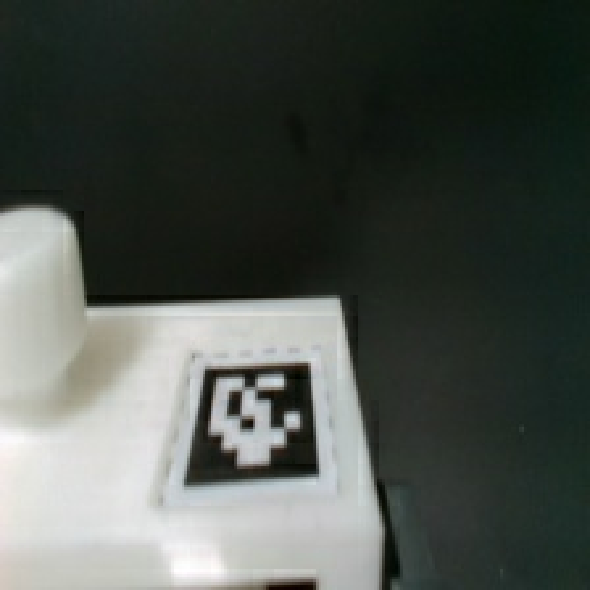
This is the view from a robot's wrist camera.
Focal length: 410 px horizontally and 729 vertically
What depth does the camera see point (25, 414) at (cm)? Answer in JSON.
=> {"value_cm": 6.7}
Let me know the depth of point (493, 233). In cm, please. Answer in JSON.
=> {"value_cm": 11.4}
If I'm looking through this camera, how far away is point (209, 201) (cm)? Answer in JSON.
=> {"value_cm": 11.0}
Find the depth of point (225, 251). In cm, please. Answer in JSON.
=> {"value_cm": 11.3}
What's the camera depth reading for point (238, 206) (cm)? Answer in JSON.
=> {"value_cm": 11.1}
